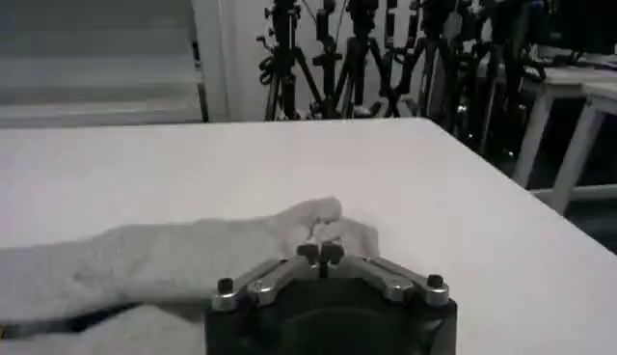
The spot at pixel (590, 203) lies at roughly 1.385m from the camera.
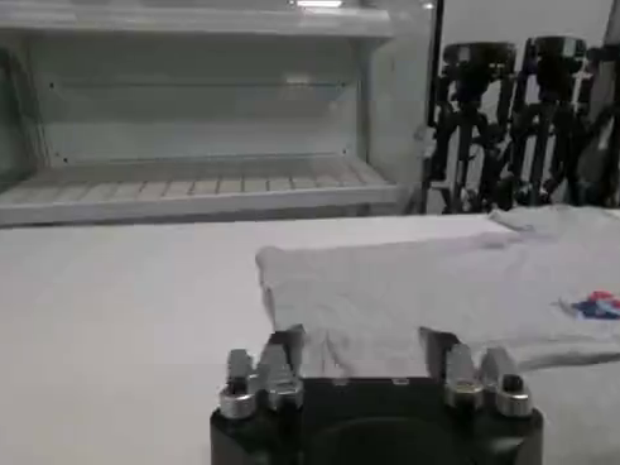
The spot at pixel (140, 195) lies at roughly 0.959m from the camera.
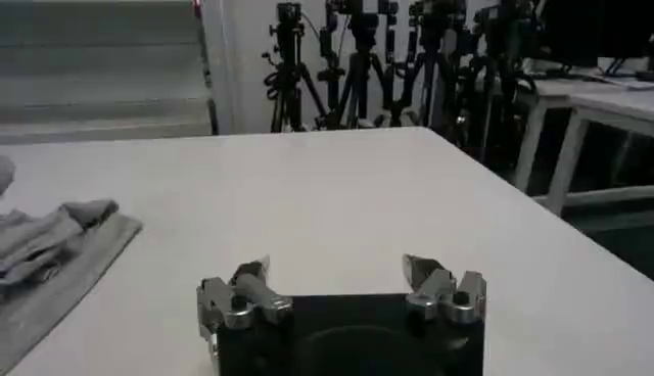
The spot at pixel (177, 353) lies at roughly 0.225m from the camera.
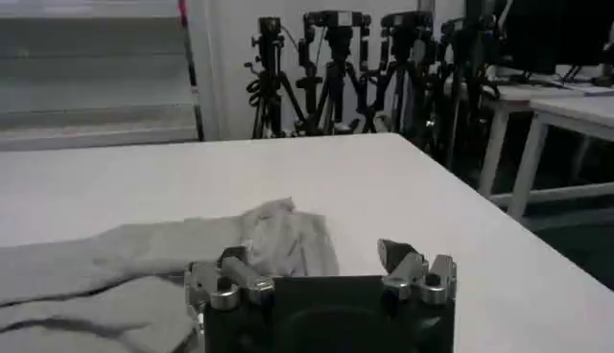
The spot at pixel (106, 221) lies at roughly 0.404m from the camera.
